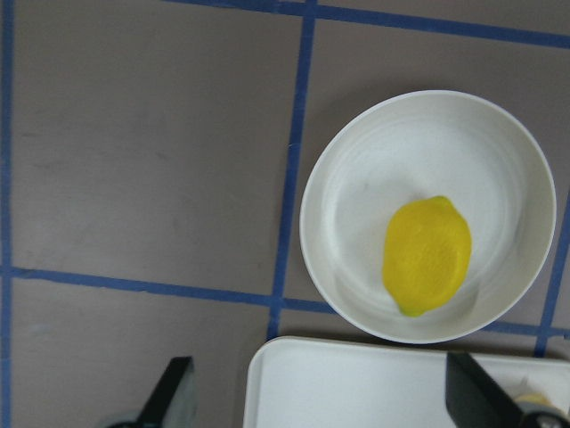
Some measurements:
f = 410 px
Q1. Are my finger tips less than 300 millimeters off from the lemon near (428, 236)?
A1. Yes

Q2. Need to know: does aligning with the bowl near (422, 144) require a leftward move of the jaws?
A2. No

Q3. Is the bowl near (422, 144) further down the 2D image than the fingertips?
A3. No

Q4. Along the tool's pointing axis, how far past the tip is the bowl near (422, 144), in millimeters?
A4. 186

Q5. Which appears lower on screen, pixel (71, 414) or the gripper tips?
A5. Pixel (71, 414)

